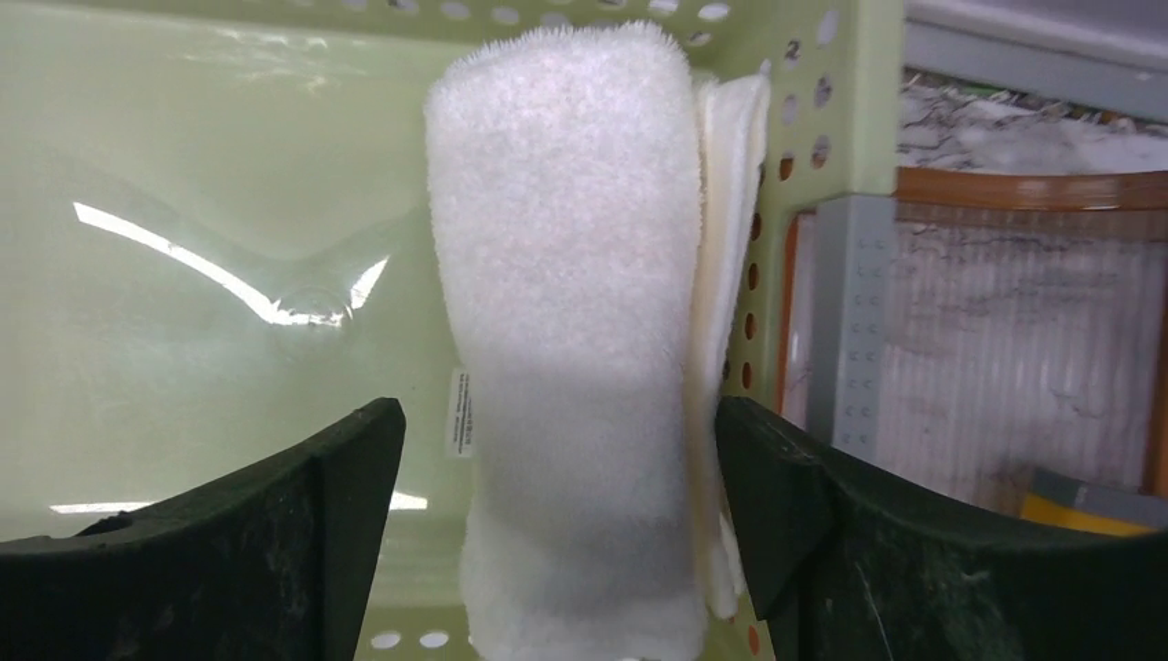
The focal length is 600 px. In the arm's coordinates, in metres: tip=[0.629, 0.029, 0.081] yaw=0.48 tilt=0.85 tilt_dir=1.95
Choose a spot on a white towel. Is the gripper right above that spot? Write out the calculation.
White towel: pixel (561, 116)
Spot straight below the gripper: (561, 408)
Gap right in the image ≈ 0.000 m
Gap up in the image ≈ 0.072 m
Image right, in the arm's axes = (cos(yaw), sin(yaw)) = (cos(0.48), sin(0.48)) = (0.887, 0.462)
Image up, in the arm's axes = (-sin(yaw), cos(yaw)) = (-0.462, 0.887)
Move = gap right × image right + gap up × image up = 0.000 × (0.887, 0.462) + 0.072 × (-0.462, 0.887) = (-0.033, 0.064) m
Goal = tip + move = (0.629, 0.029) + (-0.033, 0.064) = (0.596, 0.093) m
Distance to move = √((-0.033)² + 0.064²) = 0.072 m
Lined up (within 0.02 m)? 0.072 ≥ 0.02, so no
